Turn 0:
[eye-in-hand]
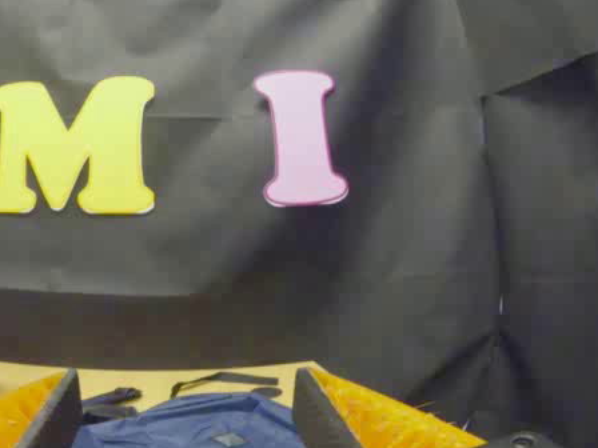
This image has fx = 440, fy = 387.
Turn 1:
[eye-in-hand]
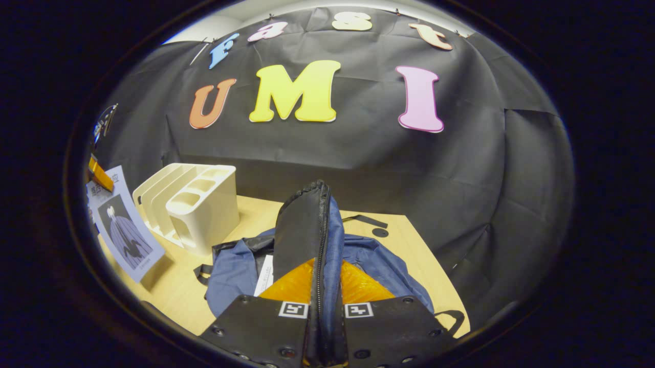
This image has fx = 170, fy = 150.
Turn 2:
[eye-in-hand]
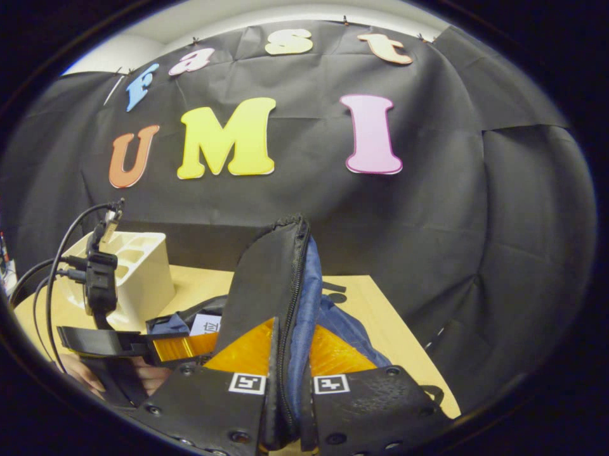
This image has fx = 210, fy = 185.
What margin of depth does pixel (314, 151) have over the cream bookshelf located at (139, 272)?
25.4 centimetres.
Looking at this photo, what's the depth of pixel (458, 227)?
53.8 centimetres.
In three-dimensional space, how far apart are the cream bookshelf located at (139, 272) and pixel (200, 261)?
36.5 centimetres.
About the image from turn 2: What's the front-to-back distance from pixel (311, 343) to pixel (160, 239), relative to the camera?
32.5 centimetres.
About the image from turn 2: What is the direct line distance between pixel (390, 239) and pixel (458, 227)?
24.5 centimetres.
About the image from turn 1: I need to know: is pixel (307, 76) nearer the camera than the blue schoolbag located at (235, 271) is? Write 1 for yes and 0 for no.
0
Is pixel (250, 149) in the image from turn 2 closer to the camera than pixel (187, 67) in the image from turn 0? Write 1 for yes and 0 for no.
1
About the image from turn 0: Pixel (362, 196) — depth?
85.3 centimetres.
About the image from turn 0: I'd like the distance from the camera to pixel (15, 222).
72.7 centimetres.
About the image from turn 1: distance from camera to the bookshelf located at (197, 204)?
27.5 centimetres.
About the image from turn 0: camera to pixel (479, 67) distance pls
82.9 centimetres.
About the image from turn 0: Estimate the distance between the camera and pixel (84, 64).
77.9 centimetres.
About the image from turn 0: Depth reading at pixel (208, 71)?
83.2 centimetres.
